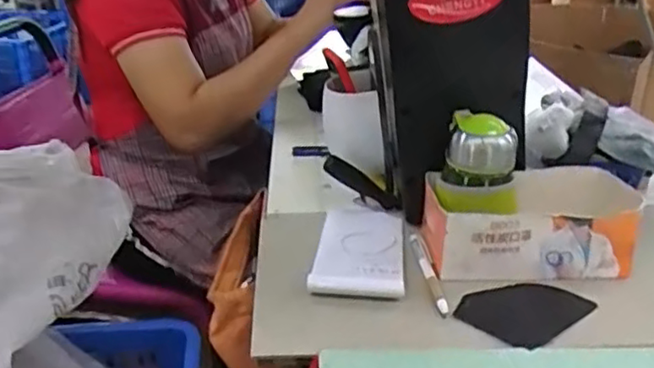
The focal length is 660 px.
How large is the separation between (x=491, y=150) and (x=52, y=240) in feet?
1.519

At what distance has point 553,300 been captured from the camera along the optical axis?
59.3 centimetres

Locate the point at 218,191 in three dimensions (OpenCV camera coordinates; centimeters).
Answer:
(-18.2, 1.2, 110.9)

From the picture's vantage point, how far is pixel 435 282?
2.004 ft

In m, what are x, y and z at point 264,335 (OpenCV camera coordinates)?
(-0.051, 0.125, 0.547)

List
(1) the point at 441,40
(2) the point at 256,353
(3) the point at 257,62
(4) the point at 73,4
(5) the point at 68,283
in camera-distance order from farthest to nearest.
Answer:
(4) the point at 73,4 → (3) the point at 257,62 → (5) the point at 68,283 → (1) the point at 441,40 → (2) the point at 256,353

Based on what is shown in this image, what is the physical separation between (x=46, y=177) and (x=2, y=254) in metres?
0.112

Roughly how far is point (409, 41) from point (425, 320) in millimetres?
260

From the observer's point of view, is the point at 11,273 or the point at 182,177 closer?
the point at 11,273

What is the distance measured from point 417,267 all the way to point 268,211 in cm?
20.5

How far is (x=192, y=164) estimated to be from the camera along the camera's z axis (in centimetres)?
111.6

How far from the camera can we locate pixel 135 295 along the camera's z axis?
3.650ft

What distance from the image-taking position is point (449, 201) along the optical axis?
647 millimetres

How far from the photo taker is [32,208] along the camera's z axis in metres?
0.760

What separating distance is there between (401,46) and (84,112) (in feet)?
2.683

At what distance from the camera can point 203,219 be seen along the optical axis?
1063mm

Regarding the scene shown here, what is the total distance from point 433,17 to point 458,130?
10.6cm

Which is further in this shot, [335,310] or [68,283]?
[68,283]

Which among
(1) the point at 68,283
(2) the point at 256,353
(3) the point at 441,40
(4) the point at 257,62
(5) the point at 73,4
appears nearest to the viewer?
(2) the point at 256,353

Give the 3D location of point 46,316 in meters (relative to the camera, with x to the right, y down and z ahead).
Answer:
(-0.273, 0.130, 0.647)

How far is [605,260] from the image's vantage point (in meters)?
0.625

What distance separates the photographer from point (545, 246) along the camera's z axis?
2.019ft
